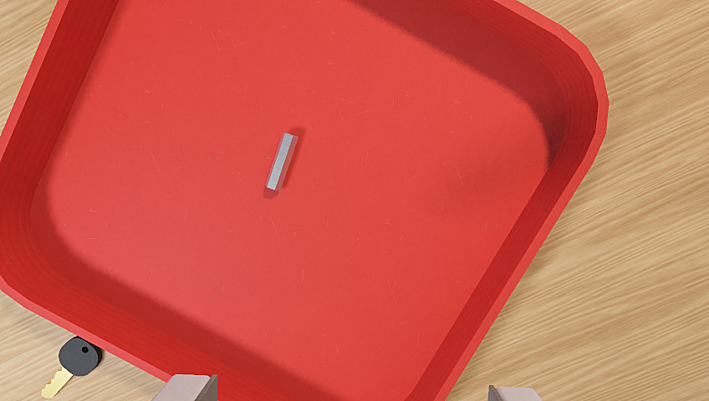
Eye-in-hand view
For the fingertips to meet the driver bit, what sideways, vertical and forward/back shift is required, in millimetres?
Left: 39 mm, up: 69 mm, forward: 94 mm.
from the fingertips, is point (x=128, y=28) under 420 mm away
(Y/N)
Y.
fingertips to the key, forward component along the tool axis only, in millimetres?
105 mm.
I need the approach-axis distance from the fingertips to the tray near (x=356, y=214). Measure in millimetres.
101 mm.
